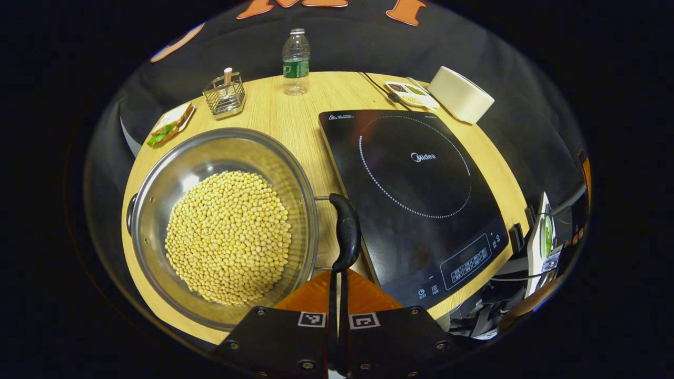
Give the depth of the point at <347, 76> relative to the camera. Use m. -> 0.420 metres, roughly.
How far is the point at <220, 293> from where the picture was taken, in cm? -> It's roughly 13.0 centimetres from the lens.
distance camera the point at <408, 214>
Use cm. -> Maybe 17.2 centimetres.
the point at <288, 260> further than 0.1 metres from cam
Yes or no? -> Yes
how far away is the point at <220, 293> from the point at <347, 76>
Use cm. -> Estimated: 66.3 centimetres.
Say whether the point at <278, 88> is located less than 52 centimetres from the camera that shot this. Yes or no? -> Yes
